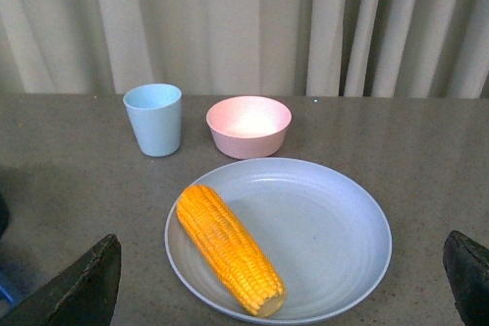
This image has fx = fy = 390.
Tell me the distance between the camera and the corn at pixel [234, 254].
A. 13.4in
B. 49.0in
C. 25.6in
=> A.
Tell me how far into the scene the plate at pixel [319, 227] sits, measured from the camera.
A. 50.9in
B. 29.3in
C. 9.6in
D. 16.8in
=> D.
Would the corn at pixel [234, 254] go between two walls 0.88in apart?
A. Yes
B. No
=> B.
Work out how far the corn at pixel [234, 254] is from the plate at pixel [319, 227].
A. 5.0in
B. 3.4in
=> A.
